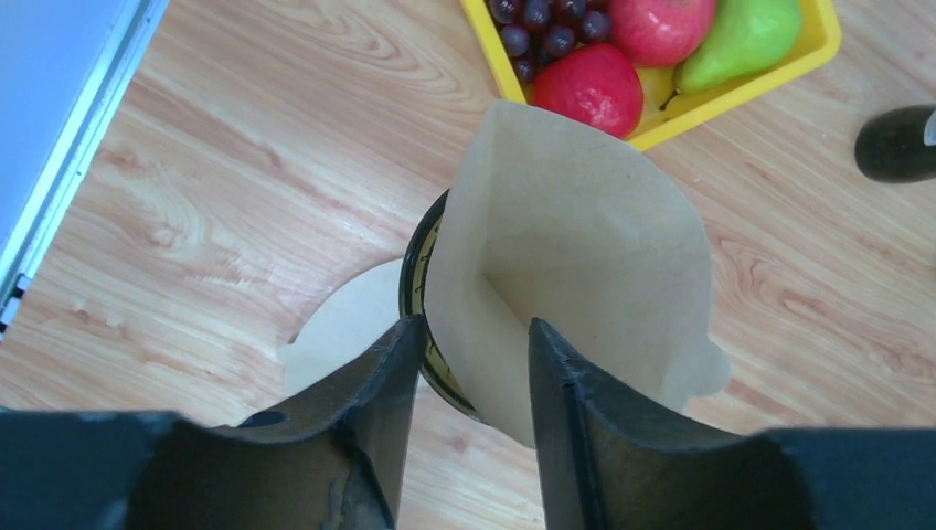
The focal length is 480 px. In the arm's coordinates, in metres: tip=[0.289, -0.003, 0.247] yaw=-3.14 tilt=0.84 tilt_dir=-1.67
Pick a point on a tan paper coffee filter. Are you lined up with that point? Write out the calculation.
Tan paper coffee filter: at (573, 242)
Where the gripper would land, going straight down: (472, 325)
Offset right in the image ≈ 0.038 m
Offset up in the image ≈ 0.026 m
Image right, in the arm's axes = (cos(yaw), sin(yaw)) = (cos(-3.14), sin(-3.14)) = (-1.000, -0.002)
Image up, in the arm's axes = (-sin(yaw), cos(yaw)) = (0.002, -1.000)
Move = offset right × image right + offset up × image up = 0.038 × (-1.000, -0.002) + 0.026 × (0.002, -1.000) = (-0.038, -0.026) m
Target = tip + move = (0.289, -0.003) + (-0.038, -0.026) = (0.251, -0.029) m
Distance to move = √((-0.038)² + (-0.026)²) = 0.046 m
Lined up (within 0.02 m)? 0.046 ≥ 0.02, so no
